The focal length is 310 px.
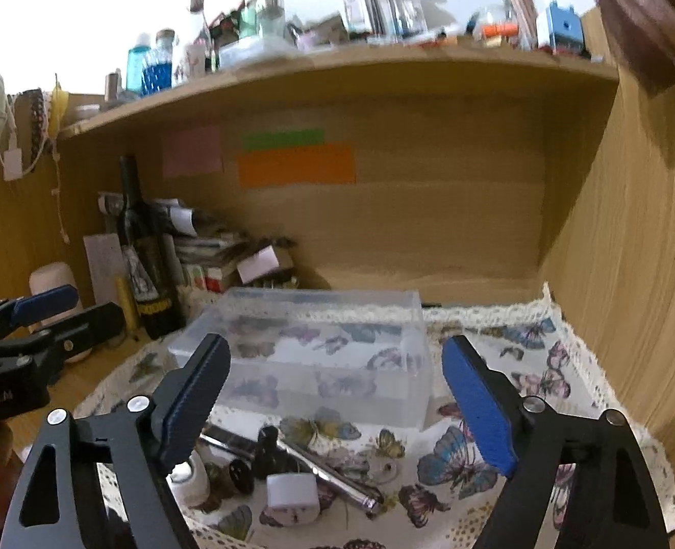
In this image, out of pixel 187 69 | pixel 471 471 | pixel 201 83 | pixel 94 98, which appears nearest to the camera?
pixel 471 471

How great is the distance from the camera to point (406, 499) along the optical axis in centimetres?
19.9

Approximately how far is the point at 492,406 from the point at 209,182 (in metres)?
0.57

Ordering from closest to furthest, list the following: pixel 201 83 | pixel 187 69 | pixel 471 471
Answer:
pixel 471 471 < pixel 201 83 < pixel 187 69

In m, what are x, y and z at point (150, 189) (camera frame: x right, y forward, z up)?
(-0.393, 0.558, 0.174)

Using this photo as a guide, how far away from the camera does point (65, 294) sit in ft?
0.54

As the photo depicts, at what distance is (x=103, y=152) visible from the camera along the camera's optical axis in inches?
17.42

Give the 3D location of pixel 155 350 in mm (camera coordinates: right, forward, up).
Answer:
(-267, 400, -115)

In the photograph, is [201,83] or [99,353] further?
[99,353]

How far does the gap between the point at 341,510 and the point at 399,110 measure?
49.9 centimetres

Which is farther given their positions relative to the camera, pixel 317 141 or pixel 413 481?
pixel 317 141

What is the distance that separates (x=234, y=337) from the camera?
0.44 meters

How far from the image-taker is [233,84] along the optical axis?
26.5 cm

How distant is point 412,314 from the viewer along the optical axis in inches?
15.41

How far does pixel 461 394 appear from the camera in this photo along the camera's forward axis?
95 mm

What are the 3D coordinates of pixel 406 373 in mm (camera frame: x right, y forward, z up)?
(57, 247, -82)

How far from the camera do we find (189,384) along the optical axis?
81 millimetres

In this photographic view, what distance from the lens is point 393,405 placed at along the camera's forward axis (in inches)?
10.42

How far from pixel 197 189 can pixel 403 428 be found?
0.52m

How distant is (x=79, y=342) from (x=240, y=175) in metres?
0.46

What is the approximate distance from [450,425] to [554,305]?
0.24m

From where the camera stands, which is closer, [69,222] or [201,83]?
[201,83]

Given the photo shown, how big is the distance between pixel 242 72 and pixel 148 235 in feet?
0.89
